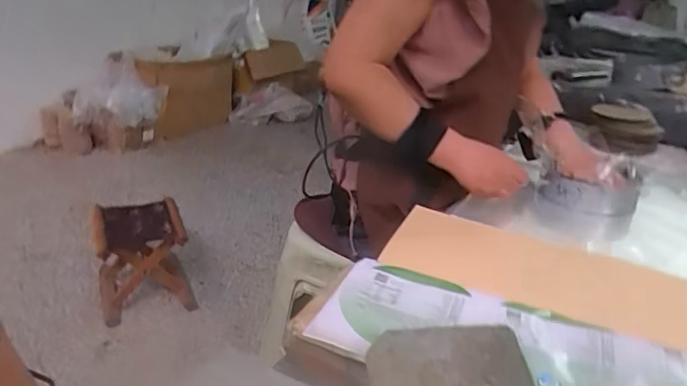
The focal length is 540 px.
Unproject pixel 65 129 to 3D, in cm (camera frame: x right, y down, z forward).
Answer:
(-132.1, -30.2, 255.8)

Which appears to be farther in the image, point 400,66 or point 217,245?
point 217,245

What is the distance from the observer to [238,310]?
1.686 meters

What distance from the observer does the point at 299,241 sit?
1.176m

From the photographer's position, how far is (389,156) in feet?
2.984

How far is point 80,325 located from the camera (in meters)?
1.553

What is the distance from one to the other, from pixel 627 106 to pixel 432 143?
0.727 metres

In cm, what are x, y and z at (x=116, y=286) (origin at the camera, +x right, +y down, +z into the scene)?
(-71.4, 29.5, 169.5)

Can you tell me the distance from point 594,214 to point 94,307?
55.55 inches

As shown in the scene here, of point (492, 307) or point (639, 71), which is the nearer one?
point (492, 307)

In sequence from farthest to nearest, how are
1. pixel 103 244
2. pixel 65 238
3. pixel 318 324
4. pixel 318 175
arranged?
pixel 65 238 → pixel 103 244 → pixel 318 175 → pixel 318 324

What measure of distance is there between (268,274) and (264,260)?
0.234 feet

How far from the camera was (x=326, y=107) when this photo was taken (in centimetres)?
102.2

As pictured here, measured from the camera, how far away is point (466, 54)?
0.831m

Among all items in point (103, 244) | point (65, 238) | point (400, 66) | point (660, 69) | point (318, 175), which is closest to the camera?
point (400, 66)

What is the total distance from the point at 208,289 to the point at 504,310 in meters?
1.337

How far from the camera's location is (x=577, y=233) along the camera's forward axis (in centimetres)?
93.1

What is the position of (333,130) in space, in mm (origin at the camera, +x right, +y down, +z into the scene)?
(-20, -121, 1046)

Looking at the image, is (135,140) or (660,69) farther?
(135,140)

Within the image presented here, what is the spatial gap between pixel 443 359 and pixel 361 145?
0.502 meters

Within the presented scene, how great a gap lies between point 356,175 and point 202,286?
40.06 inches

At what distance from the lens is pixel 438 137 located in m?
0.837

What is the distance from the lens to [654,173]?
3.901ft
